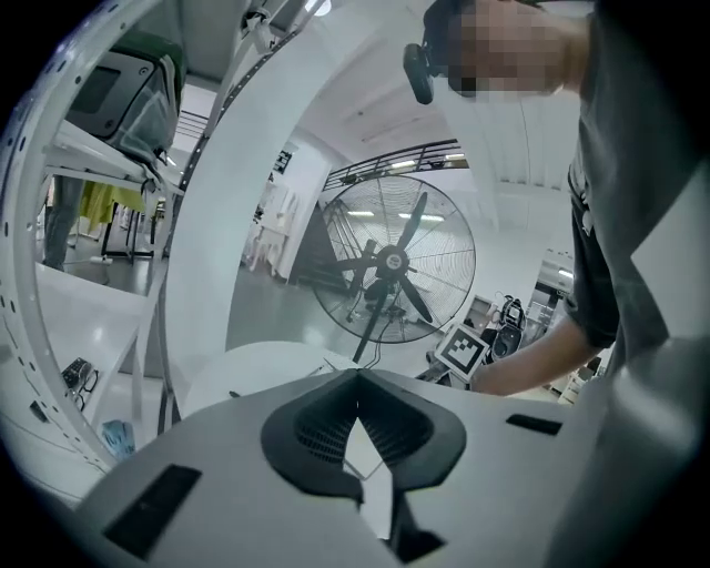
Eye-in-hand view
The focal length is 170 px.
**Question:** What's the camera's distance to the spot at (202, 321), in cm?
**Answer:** The depth is 43.5 cm.

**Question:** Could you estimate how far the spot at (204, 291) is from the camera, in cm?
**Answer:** 41.7 cm from the camera.

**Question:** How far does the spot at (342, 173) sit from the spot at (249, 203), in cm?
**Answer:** 518.0 cm

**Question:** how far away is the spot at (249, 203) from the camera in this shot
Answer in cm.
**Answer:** Close to 46.6 cm.

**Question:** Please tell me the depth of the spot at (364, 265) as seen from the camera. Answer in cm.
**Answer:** The camera is 74.4 cm from the spot at (364, 265).

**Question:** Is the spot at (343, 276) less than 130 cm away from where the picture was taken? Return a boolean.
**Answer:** True

